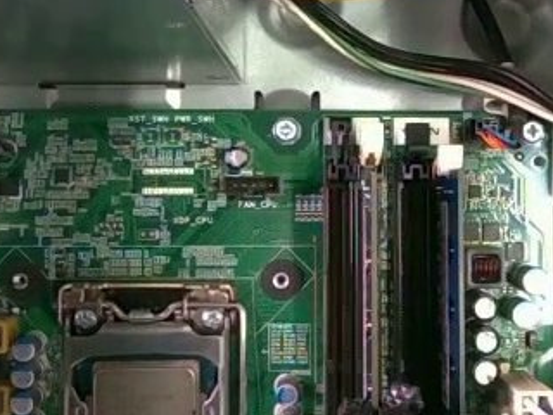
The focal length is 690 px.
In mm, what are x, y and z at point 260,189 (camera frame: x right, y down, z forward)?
(-4, -5, 201)

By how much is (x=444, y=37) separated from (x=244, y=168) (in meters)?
0.07

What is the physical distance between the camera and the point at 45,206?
0.20 m

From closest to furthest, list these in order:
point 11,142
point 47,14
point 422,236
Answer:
point 47,14, point 422,236, point 11,142

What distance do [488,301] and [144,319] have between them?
0.10 metres

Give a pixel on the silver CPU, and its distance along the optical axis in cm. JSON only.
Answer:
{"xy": [144, 403], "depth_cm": 19.9}

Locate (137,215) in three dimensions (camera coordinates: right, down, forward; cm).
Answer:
(-4.0, 0.2, 20.3)

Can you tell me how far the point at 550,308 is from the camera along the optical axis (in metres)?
0.19

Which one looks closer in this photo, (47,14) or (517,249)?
(47,14)

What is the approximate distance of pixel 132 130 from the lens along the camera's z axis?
20.3cm

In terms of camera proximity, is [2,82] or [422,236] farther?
[2,82]

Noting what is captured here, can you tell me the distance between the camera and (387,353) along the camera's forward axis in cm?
19.5

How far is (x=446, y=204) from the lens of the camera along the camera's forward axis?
17.6 cm

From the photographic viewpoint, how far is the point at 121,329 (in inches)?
7.87

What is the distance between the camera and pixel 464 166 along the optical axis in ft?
0.65

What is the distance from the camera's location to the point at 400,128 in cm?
19.7

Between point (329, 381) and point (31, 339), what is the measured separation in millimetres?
84

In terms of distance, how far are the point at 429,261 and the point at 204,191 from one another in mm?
68
